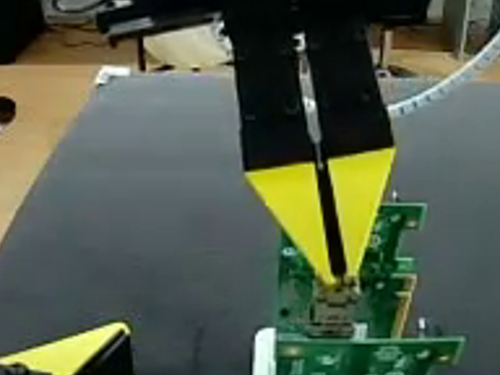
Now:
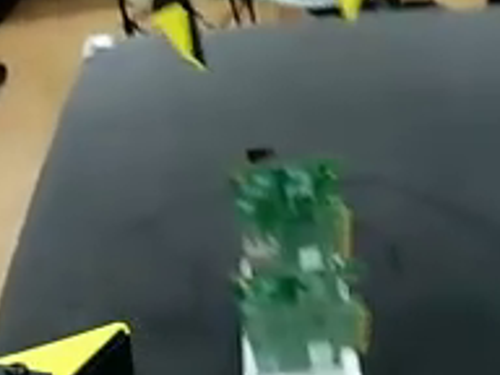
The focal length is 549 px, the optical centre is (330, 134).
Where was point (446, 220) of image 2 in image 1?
out of view
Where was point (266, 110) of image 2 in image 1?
hidden
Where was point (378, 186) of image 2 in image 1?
[423, 259]
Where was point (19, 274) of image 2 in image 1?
out of view
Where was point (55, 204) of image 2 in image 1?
[35, 234]
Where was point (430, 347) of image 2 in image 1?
out of view
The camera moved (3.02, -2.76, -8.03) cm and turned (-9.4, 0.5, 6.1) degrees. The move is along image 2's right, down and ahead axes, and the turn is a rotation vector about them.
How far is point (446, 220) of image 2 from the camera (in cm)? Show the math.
Match in image 1: out of view, so can't triangulate
Depth by eye ≈ 47.4 cm
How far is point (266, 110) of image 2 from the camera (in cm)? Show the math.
Match in image 1: hidden, so can't triangulate
Depth by eye ≈ 60.0 cm
